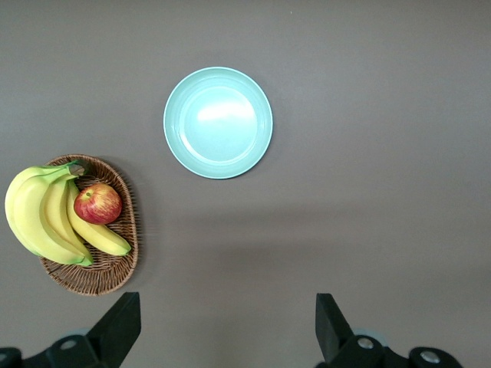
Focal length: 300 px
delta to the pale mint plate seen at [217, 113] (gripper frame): left by 0.047 metres, then up by 0.165 metres, then forward by 0.403 metres
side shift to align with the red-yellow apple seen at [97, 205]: left by 0.255 metres
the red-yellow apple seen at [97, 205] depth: 0.522 metres
